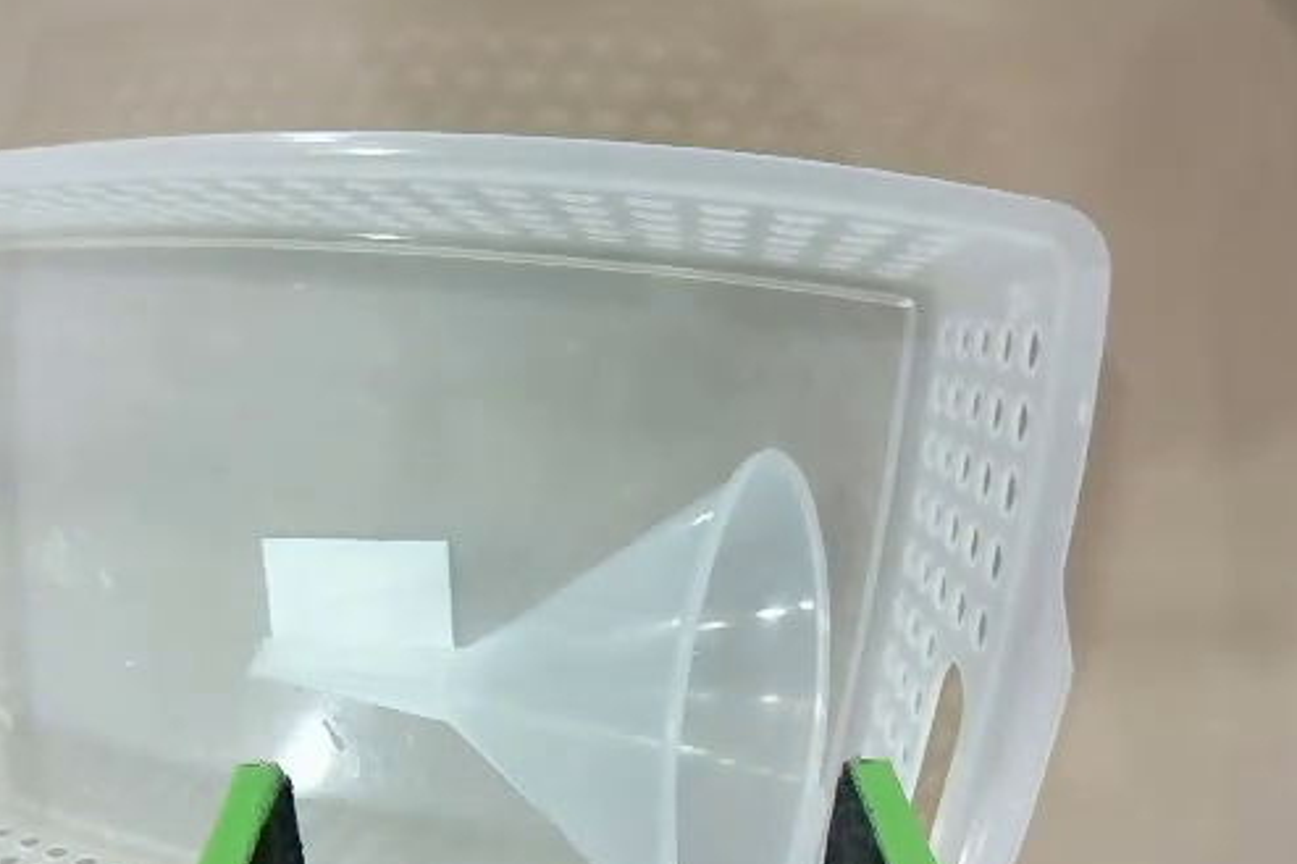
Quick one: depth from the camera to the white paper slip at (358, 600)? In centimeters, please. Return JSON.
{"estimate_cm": 24.1}
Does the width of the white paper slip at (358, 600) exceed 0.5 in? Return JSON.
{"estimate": true}
